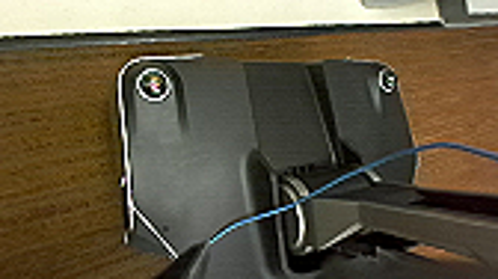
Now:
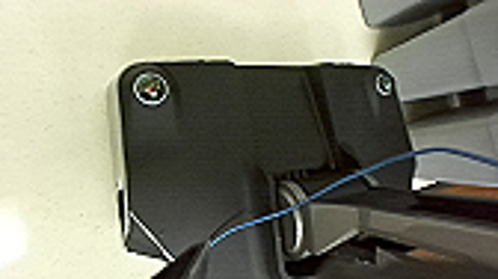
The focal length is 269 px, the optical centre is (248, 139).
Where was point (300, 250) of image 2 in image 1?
[303, 244]
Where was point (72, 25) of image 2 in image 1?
[73, 21]
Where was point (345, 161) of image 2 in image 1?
[347, 157]
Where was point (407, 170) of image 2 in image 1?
[409, 166]
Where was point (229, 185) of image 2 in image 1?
[232, 182]
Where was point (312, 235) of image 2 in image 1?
[315, 230]
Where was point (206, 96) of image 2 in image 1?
[208, 93]
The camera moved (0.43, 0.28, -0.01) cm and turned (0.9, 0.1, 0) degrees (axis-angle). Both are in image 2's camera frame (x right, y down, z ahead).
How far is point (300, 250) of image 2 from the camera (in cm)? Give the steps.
Match in image 1: (303, 244)
Lens distortion: small
Without the rotation = (303, 244) rotated by (-0.9, -0.1, 0) degrees = (303, 249)
Shift in x = 303 - 300 = 3 px, too small to triangulate
Estimated depth ≈ 41.0 cm
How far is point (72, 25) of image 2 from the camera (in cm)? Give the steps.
Match in image 1: (73, 21)
Lens distortion: small
Without the rotation = (73, 21) rotated by (-0.9, -0.1, 0) degrees = (74, 26)
Shift in x = 74 - 72 = 2 px, too small to triangulate
Estimated depth ≈ 66.3 cm
